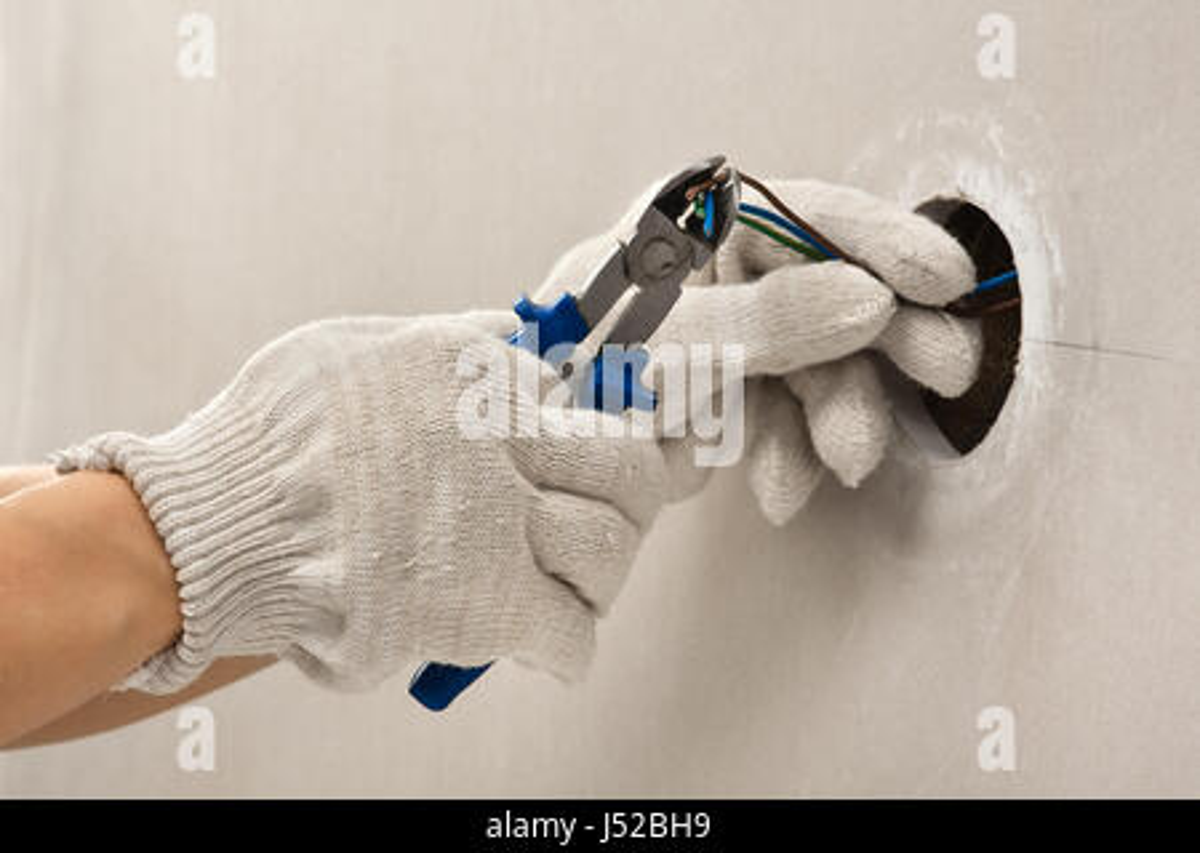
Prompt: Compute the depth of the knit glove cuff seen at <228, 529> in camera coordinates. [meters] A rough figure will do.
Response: 0.60 meters

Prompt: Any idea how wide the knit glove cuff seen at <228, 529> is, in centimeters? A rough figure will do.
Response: 8 centimeters

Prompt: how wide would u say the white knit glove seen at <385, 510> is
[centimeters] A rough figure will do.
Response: 10 centimeters

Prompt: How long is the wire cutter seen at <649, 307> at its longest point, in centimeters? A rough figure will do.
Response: 18 centimeters

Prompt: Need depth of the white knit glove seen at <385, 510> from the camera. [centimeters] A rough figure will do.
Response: 61 centimeters

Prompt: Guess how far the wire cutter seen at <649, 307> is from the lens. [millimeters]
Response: 640 millimeters

